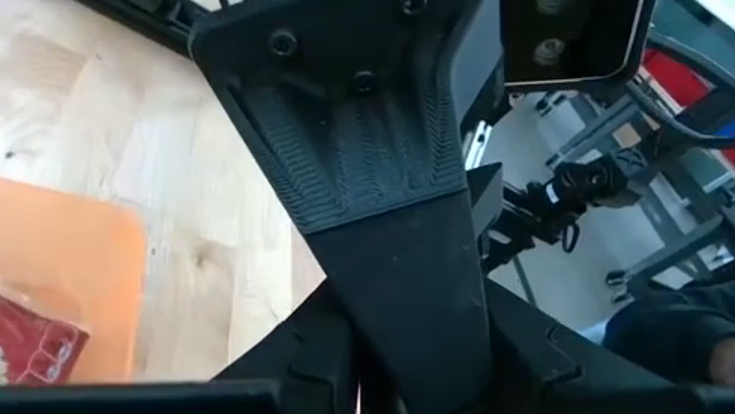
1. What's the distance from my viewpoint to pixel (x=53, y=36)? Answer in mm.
377 mm
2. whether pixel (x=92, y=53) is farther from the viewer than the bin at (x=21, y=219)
yes
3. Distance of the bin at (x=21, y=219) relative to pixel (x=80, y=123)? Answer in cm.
14.6 cm
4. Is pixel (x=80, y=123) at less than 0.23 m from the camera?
no
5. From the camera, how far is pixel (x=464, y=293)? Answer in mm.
78 mm
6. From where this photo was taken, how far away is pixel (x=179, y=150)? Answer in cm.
38.6 cm
